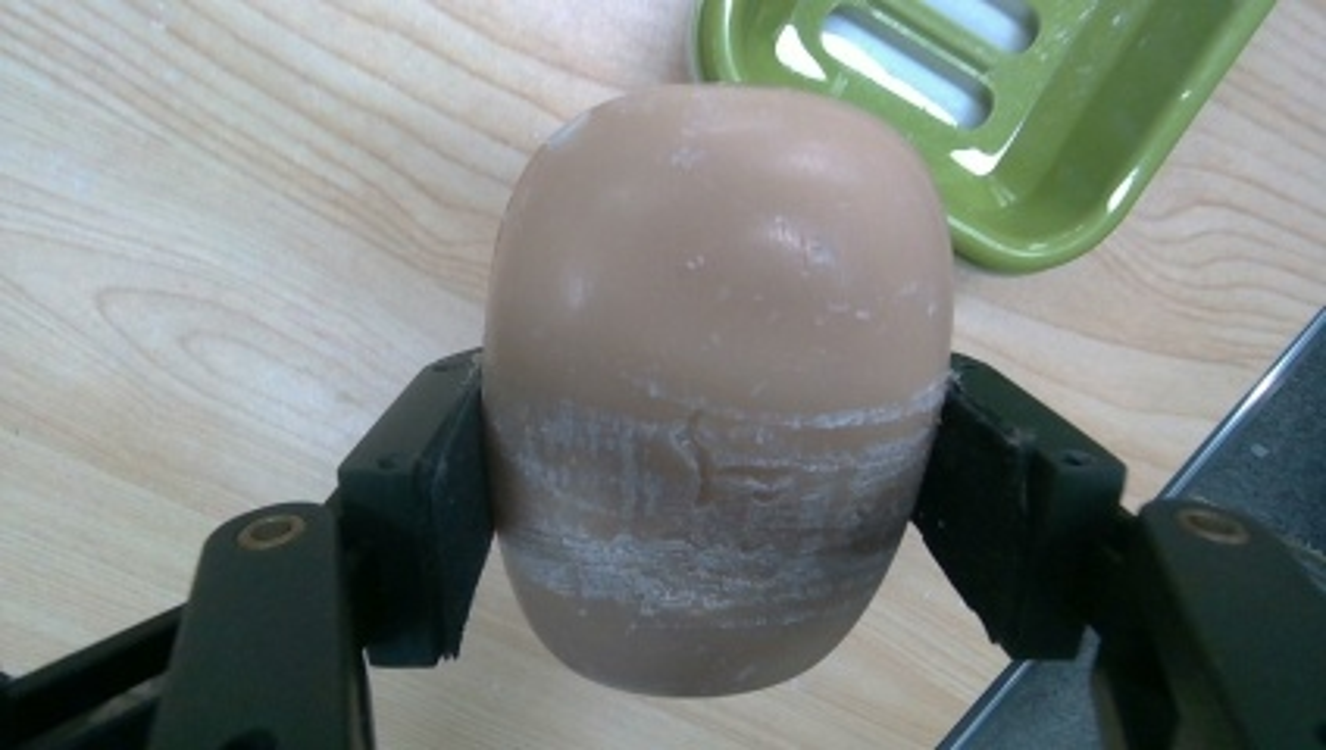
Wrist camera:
the soap bar at pixel (714, 335) measured width (mm) = 54
3D dist the soap bar at pixel (714, 335) to the green soap dish at pixel (1042, 95) (mm) = 126
